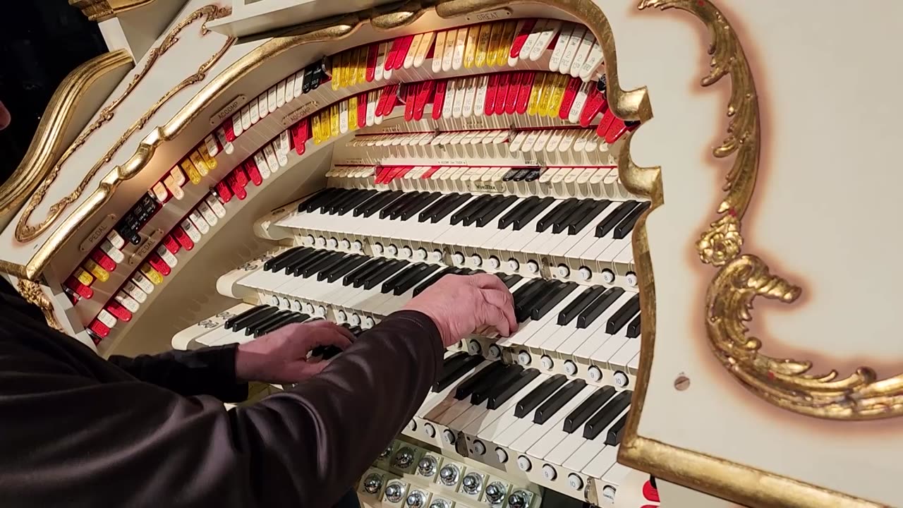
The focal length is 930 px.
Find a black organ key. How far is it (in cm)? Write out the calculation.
Position in the image: (588, 408)
Opposite edges: (563, 430), (612, 386)
Size in pixels = √((612 - 563)² + (430 - 386)²) = 66 px
Actual size ≈ 7.7 cm
Distance = focal length × actual size / size in pixels = 930 × 7.7 / 66 = 108.5 cm
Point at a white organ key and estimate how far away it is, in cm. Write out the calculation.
Position in the image: (549, 423)
Opposite edges: (515, 450), (594, 386)
Size in pixels = √((594 - 515)² + (450 - 386)²) = 102 px
Actual size ≈ 11.7 cm
Distance = focal length × actual size / size in pixels = 930 × 11.7 / 102 = 106.7 cm
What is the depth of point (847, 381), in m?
0.702
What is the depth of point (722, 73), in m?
0.827
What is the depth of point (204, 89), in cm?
139.5
